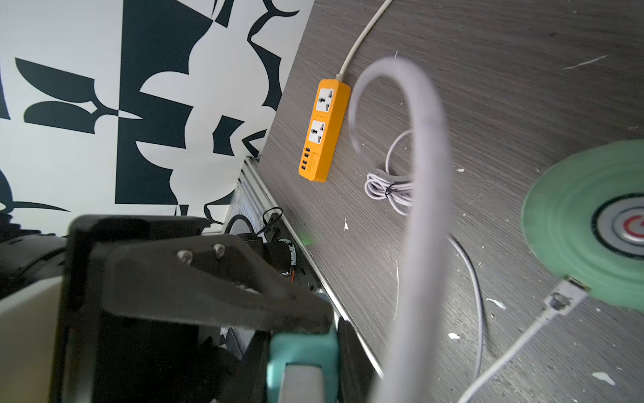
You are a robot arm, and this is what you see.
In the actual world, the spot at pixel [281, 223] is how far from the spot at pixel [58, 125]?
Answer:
45.1 cm
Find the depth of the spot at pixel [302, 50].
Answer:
47.1 cm
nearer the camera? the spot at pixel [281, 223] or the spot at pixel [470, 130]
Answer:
The spot at pixel [470, 130]
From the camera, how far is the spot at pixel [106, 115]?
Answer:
44.2 cm
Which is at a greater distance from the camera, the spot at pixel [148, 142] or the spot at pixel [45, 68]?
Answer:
The spot at pixel [148, 142]
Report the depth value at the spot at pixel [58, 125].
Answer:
41.9 cm
